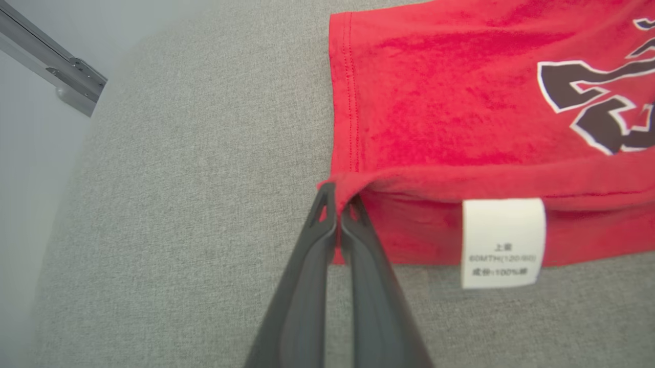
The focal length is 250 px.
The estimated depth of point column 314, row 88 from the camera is 0.203 meters.
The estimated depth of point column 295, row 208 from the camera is 0.168 meters.
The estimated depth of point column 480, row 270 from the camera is 0.085 meters.
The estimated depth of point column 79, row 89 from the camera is 0.618 meters.
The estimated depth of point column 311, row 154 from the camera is 0.180 meters.
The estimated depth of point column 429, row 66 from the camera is 0.182 meters.
